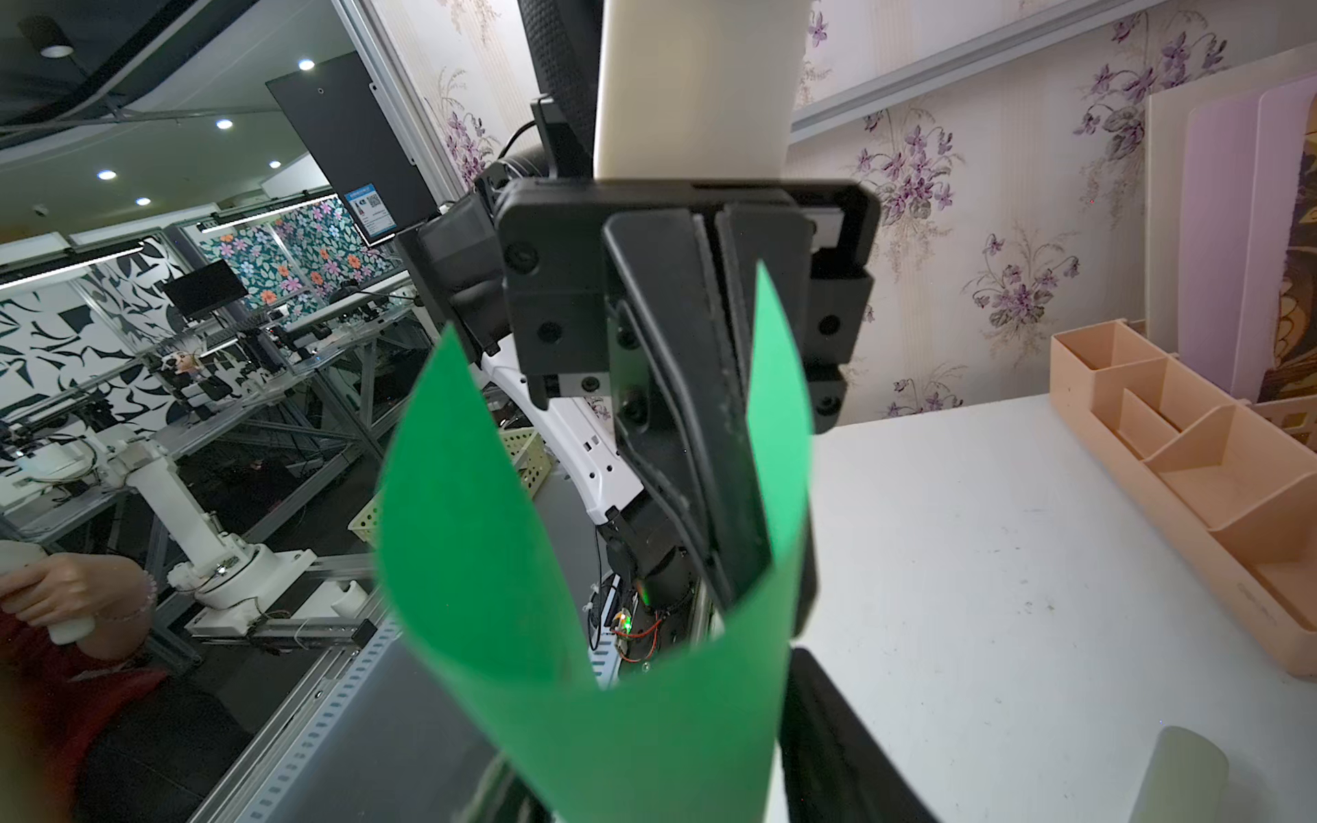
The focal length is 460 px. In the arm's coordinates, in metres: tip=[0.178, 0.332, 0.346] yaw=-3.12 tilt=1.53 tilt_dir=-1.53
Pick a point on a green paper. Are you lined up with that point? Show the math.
Green paper: at (542, 687)
Spot straight below the gripper: below the picture
Offset right in the picture ≈ 0.005 m
Offset up in the picture ≈ -0.034 m (measured parallel to the ground, though from here the point appears above the landing spot)
Picture right, in the arm's axes = (cos(yaw), sin(yaw)) = (cos(-3.12), sin(-3.12)) = (-1.000, -0.022)
Picture up, in the arm's axes = (-sin(yaw), cos(yaw)) = (0.022, -1.000)
Move = offset right × picture right + offset up × picture up = 0.005 × (-1.000, -0.022) + (-0.034) × (0.022, -1.000) = (-0.006, 0.034) m
New position = tip + move = (0.178, 0.332) + (-0.006, 0.034) = (0.172, 0.366) m
Length of the move = √((-0.006)² + 0.034²) = 0.035 m
Lined up (within 0.02 m)? 0.035 ≥ 0.02, so no
